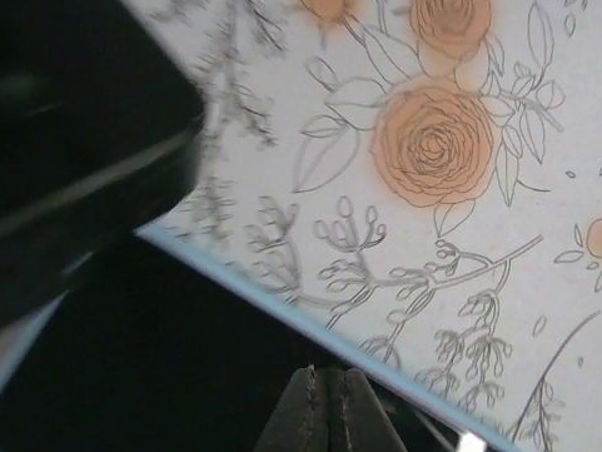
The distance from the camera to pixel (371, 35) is 158 millimeters.
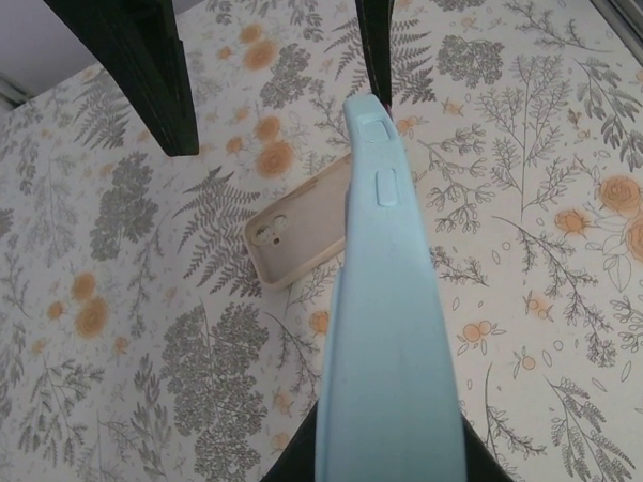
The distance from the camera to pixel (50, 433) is 451 millimeters.
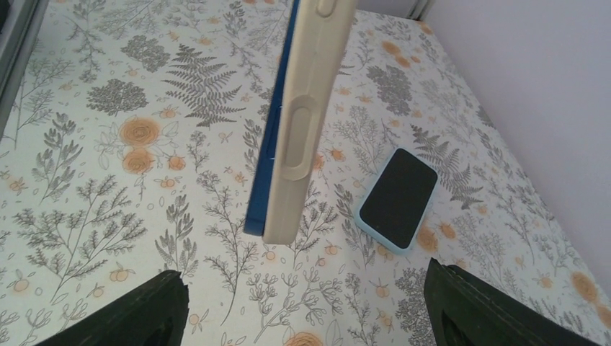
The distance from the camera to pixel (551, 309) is 381 millimeters.
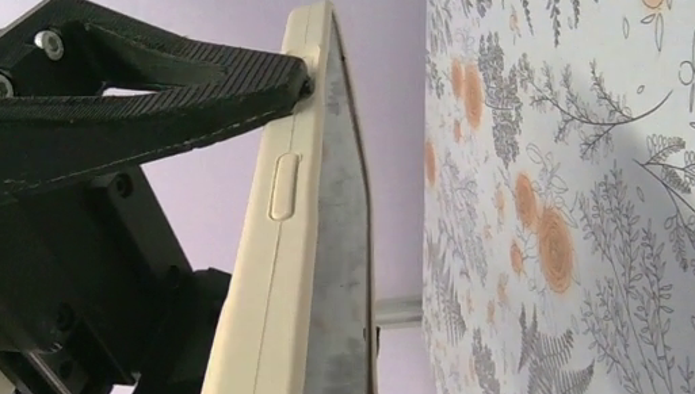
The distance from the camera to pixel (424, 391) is 688 millimeters.
